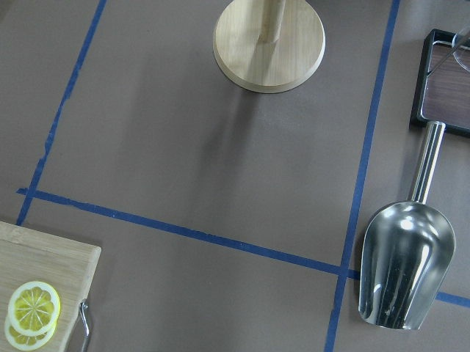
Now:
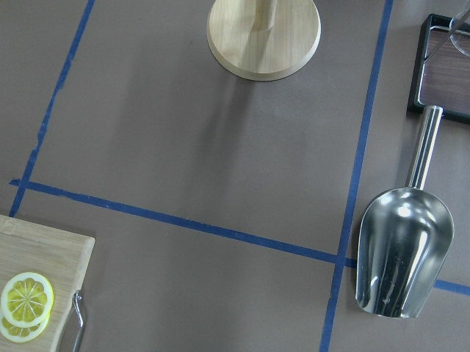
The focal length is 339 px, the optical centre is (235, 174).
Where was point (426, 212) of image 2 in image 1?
[428, 225]
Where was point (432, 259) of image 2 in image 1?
[434, 272]
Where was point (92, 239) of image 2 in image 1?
[99, 248]
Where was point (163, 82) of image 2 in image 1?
[169, 93]
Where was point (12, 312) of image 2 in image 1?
[19, 320]
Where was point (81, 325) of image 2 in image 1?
[87, 334]
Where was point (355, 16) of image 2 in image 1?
[359, 30]
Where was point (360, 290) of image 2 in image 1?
[363, 302]
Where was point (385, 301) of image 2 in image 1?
[387, 313]
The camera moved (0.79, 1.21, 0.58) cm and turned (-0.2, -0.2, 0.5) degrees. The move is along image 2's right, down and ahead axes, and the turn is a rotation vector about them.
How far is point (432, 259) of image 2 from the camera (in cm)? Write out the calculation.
Match in image 1: (434, 272)
Lens distortion: small
Corrected for the turn = (434, 272) rotated by (0.2, 0.2, -0.5) degrees = (436, 269)
Shift in y = 269 - 259 = 10 px
Pixels from centre = 269 - 174 = 95 px
Depth = (focal length * move down - pixels from centre * move ahead) / shift = (339 * 1.21 - 95 * 0.58) / 10 = (410.19 - 55.1) / 10 = 355.09 / 10 = 35.5 cm
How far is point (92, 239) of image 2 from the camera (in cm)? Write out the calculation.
Match in image 1: (99, 248)
Lens distortion: small
Corrected for the turn = (99, 248) rotated by (0.2, 0.2, -0.5) degrees = (101, 248)
Shift in x = 101 - 92 = 9 px, too small to triangulate
Depth: about 40.5 cm
